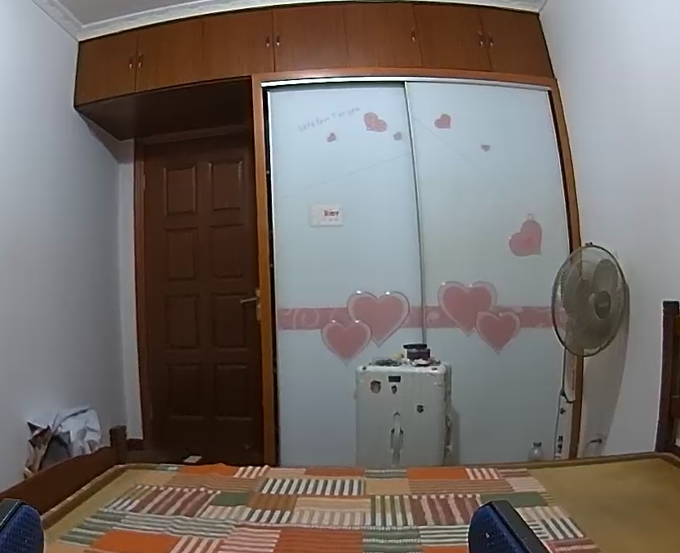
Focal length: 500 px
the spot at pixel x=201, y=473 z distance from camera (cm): 139
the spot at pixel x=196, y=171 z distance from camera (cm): 304
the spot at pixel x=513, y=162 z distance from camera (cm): 237
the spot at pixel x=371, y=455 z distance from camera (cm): 192
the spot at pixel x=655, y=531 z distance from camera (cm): 87
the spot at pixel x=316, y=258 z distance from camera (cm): 237
